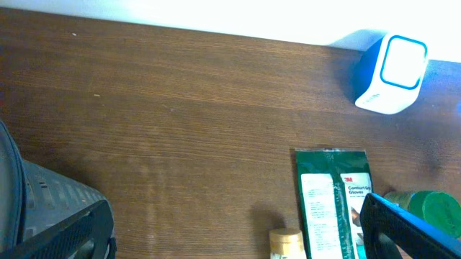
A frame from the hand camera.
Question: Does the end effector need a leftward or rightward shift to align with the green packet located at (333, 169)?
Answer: I'd say right.

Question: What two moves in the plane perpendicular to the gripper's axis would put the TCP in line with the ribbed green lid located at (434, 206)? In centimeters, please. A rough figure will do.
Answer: Move the gripper 29 cm to the right and 17 cm down.

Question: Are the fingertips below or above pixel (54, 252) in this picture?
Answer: In the picture, the fingertips are above pixel (54, 252).

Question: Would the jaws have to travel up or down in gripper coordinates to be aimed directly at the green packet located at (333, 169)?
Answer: For pointing at the green packet located at (333, 169), the required vertical shift in the tool frame is down.

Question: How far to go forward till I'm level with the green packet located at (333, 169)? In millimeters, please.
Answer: Something like 263 mm.

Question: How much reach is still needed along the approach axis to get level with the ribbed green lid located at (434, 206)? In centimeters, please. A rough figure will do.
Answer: Still 18 cm.

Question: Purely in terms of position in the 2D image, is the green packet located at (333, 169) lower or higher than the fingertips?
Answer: The green packet located at (333, 169) is higher in the 2D image.

